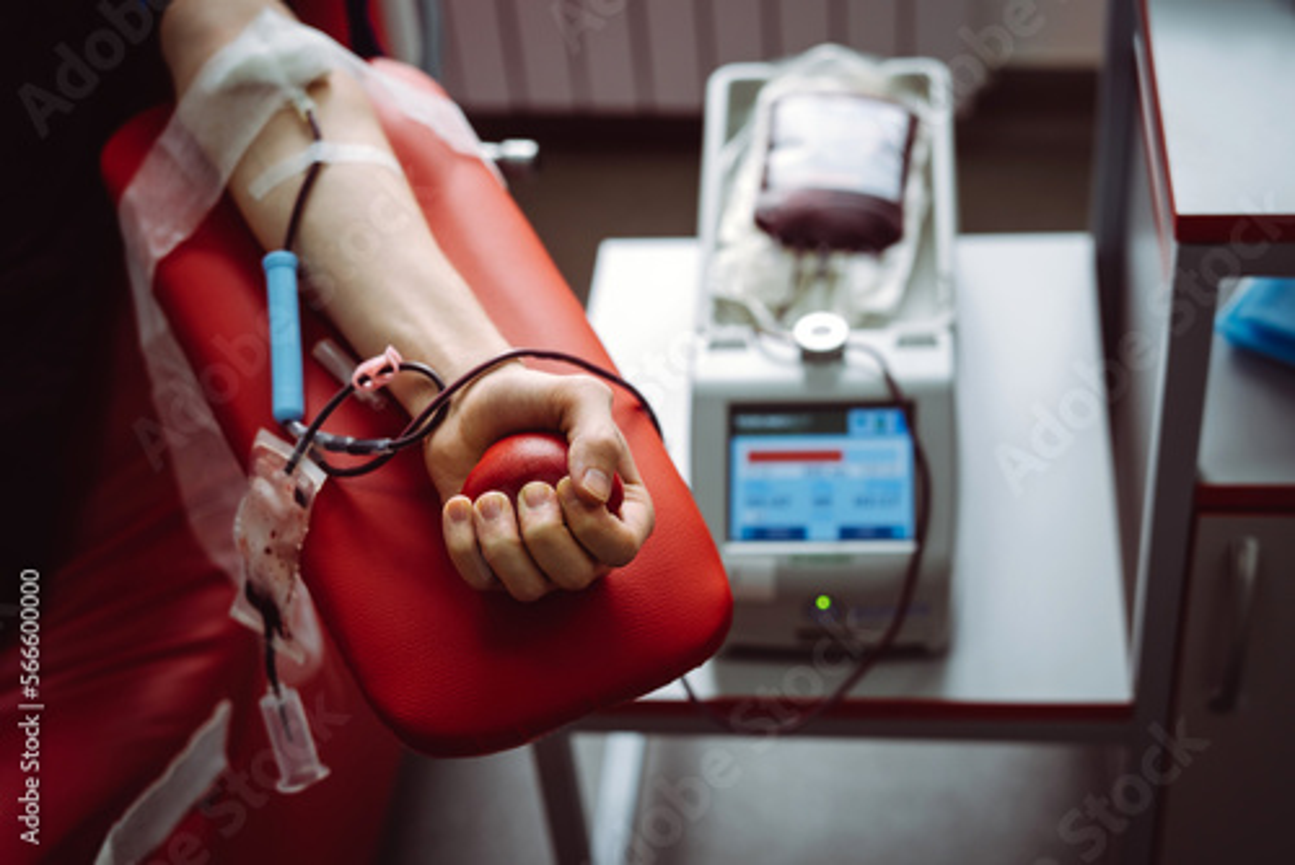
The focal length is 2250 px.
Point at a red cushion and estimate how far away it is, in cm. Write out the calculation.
Pixel: (394, 508)
Edges: (156, 115), (591, 710)
Size in the image = √((591 - 156)² + (710 - 115)²) = 737 px
Physical size ≈ 34.6 cm
Distance from the camera = focal length · physical size / size in the image = 2250 · 34.6 / 737 = 105.6 cm
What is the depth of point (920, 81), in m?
1.549
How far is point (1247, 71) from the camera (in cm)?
127.7
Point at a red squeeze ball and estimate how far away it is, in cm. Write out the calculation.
Pixel: (527, 467)
Edges: (477, 464), (620, 477)
Size in the image = √((620 - 477)² + (477 - 464)²) = 144 px
Physical size ≈ 6.6 cm
Distance from the camera = focal length · physical size / size in the image = 2250 · 6.6 / 144 = 103.1 cm
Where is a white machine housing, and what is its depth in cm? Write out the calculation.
Pixel: (848, 381)
Edges: (770, 66), (832, 635)
Size in the image = √((832 - 770)² + (635 - 66)²) = 572 px
Physical size ≈ 34.7 cm
Distance from the camera = focal length · physical size / size in the image = 2250 · 34.7 / 572 = 136.5 cm
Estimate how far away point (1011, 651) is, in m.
1.391
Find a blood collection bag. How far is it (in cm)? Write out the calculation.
Pixel: (835, 172)
Edges: (811, 249), (858, 94)
Size in the image = √((858 - 811)² + (249 - 94)²) = 162 px
Physical size ≈ 10.5 cm
Distance from the camera = focal length · physical size / size in the image = 2250 · 10.5 / 162 = 145.8 cm
